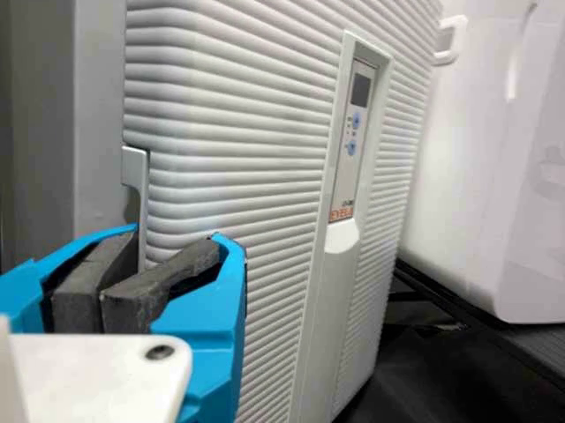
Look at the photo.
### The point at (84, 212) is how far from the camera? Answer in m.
Maybe 0.213 metres.

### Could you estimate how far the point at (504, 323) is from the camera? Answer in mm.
Approximately 377 millimetres.

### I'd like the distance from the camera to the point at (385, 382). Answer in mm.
About 472 millimetres from the camera.

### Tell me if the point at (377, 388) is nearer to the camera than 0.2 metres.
No.

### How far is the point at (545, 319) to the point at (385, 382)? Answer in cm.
That's roughly 18.8 centimetres.

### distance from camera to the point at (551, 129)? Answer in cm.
Estimated at 31.7 centimetres.

